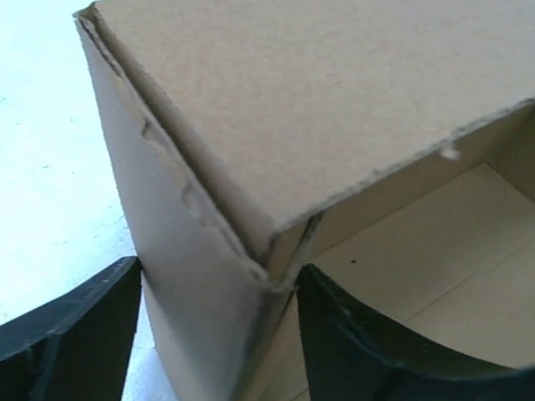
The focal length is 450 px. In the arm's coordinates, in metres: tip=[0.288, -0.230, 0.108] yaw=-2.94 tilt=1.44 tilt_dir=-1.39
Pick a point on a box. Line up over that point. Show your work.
Box: pixel (274, 97)
Spot straight below the gripper: (217, 271)
Gap right in the picture ≈ 0.003 m
Gap up in the picture ≈ -0.004 m
Picture right, in the arm's axes = (cos(yaw), sin(yaw)) = (cos(-2.94), sin(-2.94)) = (-0.980, -0.200)
Picture up, in the arm's axes = (-sin(yaw), cos(yaw)) = (0.200, -0.980)
Move = gap right · picture right + gap up · picture up = 0.003 · (-0.980, -0.200) + (-0.004) · (0.200, -0.980) = (-0.004, 0.003) m
New position = tip + move = (0.288, -0.230) + (-0.004, 0.003) = (0.284, -0.227) m
Distance to move = √((-0.004)² + 0.003²) = 0.005 m
Lined up before the move (within 0.02 m)? 0.005 < 0.02, so yes
